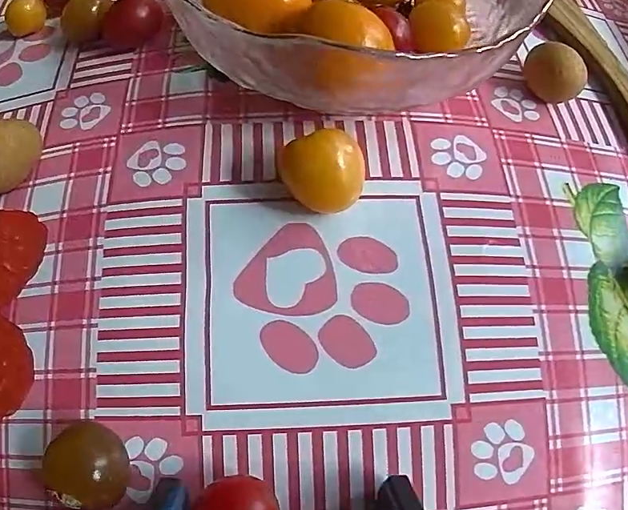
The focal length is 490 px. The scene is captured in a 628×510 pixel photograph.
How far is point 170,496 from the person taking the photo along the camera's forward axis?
9.7 centimetres

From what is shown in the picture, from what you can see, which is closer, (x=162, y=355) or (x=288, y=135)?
(x=162, y=355)

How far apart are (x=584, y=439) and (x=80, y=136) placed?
0.191 m

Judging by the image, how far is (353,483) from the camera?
0.385 feet

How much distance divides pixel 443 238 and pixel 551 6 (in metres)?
0.144

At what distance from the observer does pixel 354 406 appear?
12.6 cm

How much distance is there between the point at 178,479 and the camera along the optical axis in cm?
10.5

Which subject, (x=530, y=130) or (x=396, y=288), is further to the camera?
(x=530, y=130)

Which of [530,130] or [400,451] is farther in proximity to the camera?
[530,130]

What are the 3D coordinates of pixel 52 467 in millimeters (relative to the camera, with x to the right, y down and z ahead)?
(-63, 49, 99)

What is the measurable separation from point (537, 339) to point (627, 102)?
0.387 ft

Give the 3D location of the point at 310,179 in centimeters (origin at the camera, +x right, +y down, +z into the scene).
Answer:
(-0.1, -2.1, 13.4)

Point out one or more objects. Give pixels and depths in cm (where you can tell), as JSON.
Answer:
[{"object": "dark tomato", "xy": [87, 466], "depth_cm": 9.9}, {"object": "glass bowl", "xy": [262, 70]}]

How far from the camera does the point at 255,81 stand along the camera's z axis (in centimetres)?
13.9

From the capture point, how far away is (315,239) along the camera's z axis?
0.474ft

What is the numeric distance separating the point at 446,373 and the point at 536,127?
0.335 ft

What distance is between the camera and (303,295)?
0.451 ft

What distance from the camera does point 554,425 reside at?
12.6 centimetres
